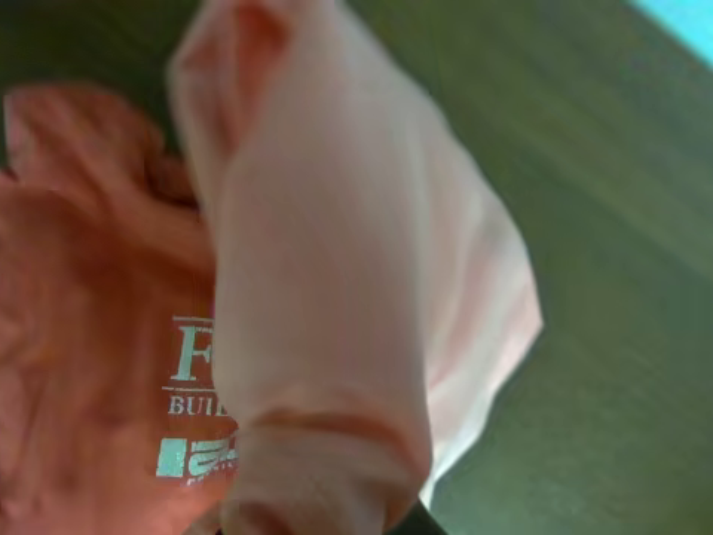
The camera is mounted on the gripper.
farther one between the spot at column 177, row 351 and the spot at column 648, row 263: spot at column 648, row 263
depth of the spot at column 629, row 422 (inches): 12.2
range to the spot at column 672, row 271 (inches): 13.1
